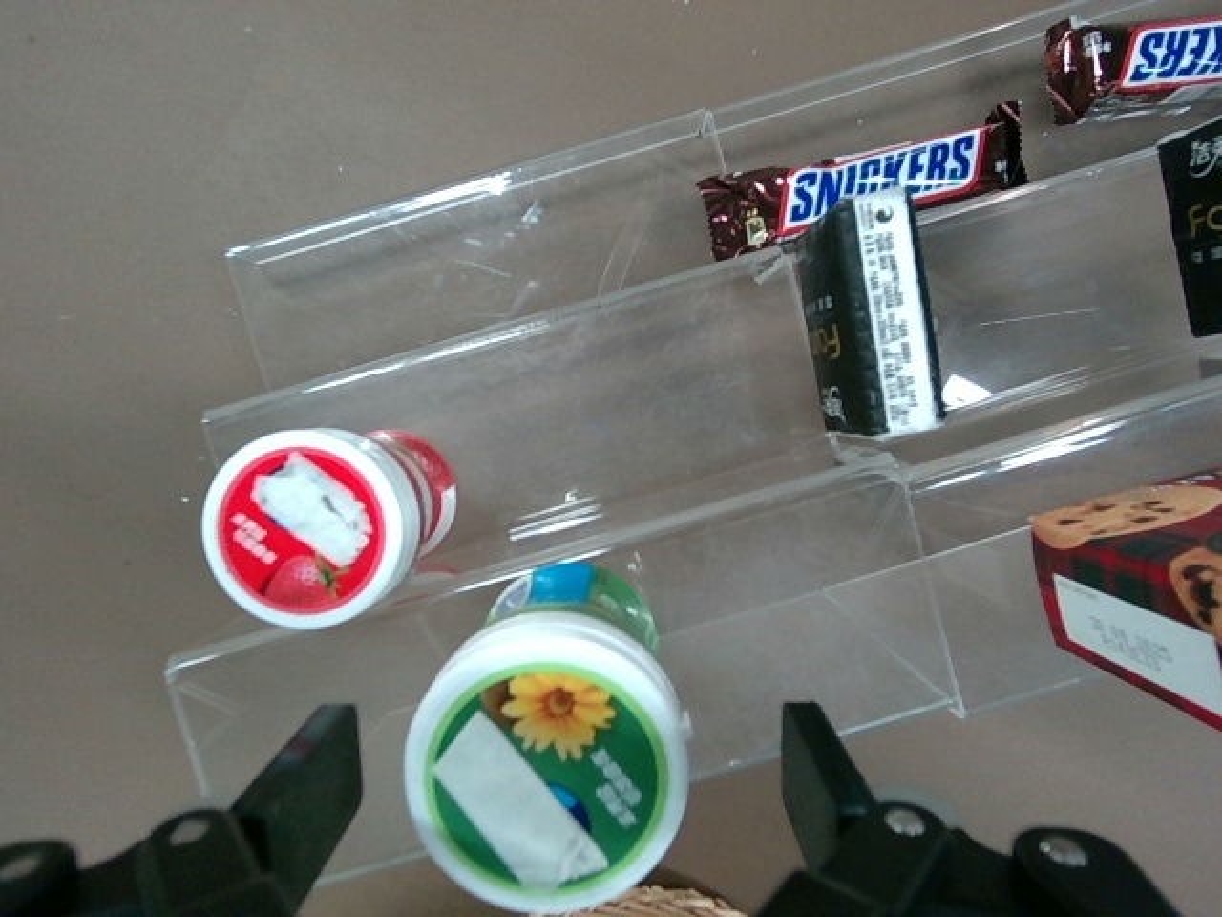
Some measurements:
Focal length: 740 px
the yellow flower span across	18 millimeters
